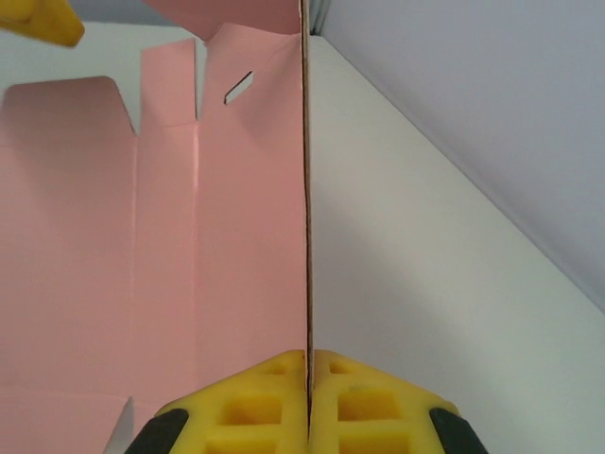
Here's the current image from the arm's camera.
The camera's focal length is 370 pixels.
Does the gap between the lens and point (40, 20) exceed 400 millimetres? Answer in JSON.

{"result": false}

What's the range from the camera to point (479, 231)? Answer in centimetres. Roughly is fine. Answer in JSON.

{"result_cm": 47}

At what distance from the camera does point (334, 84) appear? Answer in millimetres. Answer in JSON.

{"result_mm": 622}

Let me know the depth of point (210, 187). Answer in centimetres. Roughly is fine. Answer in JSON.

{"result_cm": 17}

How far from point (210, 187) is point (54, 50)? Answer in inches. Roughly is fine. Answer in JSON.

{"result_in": 18}

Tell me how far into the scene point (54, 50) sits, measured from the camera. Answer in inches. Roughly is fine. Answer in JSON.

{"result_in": 18}

